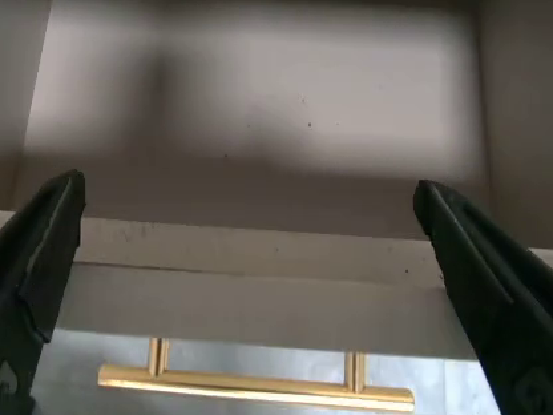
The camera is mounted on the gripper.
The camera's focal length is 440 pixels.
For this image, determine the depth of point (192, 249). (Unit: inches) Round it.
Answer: 7 inches
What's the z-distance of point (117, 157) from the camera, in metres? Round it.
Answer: 0.39 metres
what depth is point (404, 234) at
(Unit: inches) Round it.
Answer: 15 inches
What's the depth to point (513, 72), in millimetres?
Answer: 412 millimetres
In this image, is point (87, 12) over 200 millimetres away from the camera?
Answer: yes
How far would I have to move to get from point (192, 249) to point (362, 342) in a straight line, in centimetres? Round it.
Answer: 8 centimetres
